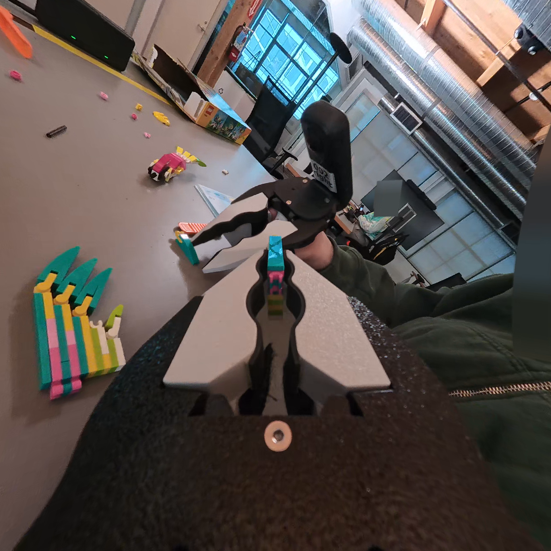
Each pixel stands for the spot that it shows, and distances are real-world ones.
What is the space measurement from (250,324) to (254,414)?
122 millimetres

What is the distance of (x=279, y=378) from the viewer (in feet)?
0.696

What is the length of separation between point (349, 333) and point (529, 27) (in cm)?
330.9

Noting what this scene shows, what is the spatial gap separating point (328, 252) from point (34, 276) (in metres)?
0.276

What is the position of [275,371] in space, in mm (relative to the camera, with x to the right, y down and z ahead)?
(0, 88, 213)

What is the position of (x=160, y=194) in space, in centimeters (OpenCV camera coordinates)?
(-13.4, -9.5, 27.0)

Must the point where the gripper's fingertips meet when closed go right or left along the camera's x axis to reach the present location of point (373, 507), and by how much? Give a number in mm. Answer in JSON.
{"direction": "right", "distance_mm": 17}

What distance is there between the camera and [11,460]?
87mm

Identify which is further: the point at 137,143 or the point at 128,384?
the point at 137,143

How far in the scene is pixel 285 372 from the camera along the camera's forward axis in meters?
0.220

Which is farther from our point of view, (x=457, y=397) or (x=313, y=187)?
(x=313, y=187)

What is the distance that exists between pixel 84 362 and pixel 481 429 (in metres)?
0.267

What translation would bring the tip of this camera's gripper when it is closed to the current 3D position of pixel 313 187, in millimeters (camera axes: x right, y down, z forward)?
(44, -86, 114)

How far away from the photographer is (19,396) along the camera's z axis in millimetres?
98

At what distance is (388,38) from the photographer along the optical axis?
378.1 centimetres

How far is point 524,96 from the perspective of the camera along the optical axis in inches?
136.02

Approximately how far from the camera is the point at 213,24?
3.960 m

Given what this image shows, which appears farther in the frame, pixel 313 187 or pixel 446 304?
pixel 446 304

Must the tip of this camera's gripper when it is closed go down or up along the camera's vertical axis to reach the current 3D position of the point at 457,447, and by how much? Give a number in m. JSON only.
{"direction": "down", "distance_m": 0.053}

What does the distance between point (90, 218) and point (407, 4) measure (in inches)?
252.09

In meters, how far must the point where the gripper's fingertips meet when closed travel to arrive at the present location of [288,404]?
0.133

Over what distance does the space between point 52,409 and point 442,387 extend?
0.153 meters

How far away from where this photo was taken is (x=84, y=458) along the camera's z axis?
4.9cm

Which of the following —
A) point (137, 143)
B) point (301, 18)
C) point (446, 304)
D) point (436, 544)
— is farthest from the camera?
point (301, 18)

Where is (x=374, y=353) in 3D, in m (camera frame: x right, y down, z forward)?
(0.031, 0.025, 0.072)

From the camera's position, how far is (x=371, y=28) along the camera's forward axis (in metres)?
4.267

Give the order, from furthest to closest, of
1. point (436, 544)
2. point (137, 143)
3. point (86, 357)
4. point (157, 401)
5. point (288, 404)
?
point (137, 143) → point (288, 404) → point (86, 357) → point (157, 401) → point (436, 544)
